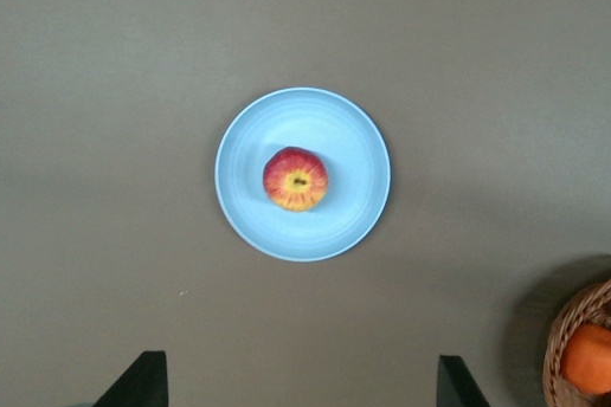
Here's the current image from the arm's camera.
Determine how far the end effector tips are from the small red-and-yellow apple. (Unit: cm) Roughly 33.2cm.
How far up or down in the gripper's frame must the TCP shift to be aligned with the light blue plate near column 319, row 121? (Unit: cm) 13.1cm up.
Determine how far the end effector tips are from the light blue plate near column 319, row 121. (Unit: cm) Roughly 40.2cm.
